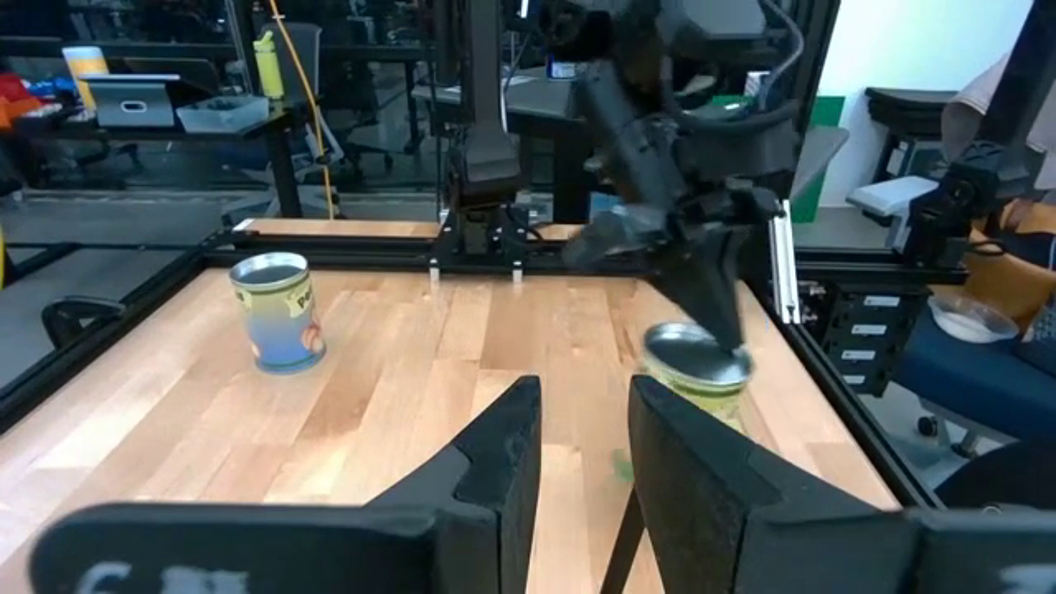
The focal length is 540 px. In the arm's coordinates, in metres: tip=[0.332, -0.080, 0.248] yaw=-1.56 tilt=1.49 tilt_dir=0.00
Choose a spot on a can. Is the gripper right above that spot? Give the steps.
Can: at (705, 372)
Where the gripper would land: below the image
Gap right in the image ≈ 0.101 m
Gap up in the image ≈ 0.186 m
Image right, in the arm's axes = (cos(yaw), sin(yaw)) = (cos(-1.56), sin(-1.56)) = (0.011, -1.000)
Image up, in the arm's axes = (-sin(yaw), cos(yaw)) = (1.000, 0.011)
Move = gap right × image right + gap up × image up = 0.101 × (0.011, -1.000) + 0.186 × (1.000, 0.011) = (0.187, -0.099) m
New position = tip + move = (0.332, -0.080) + (0.187, -0.099) = (0.519, -0.179) m
Distance to move = √(0.187² + (-0.099)²) = 0.212 m
Lined up (within 0.02 m)? 0.212 ≥ 0.02, so no
